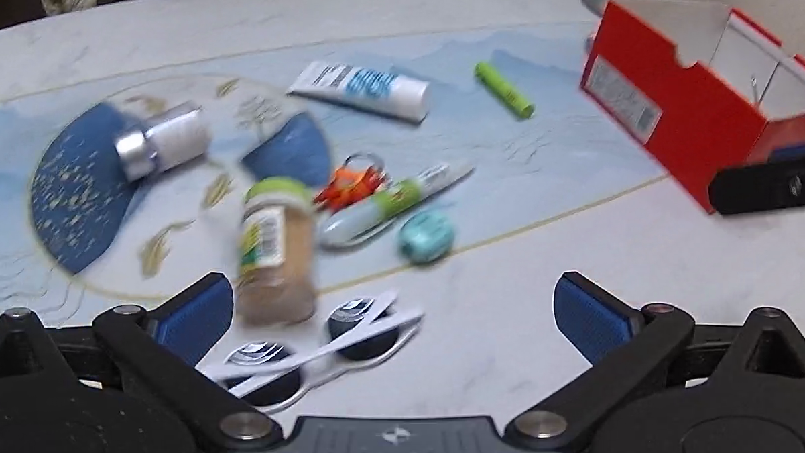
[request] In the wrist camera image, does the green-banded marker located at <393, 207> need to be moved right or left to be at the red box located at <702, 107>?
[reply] right
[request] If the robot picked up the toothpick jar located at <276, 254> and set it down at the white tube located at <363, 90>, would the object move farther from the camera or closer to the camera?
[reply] farther
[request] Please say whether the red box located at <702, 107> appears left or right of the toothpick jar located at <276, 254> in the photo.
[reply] right
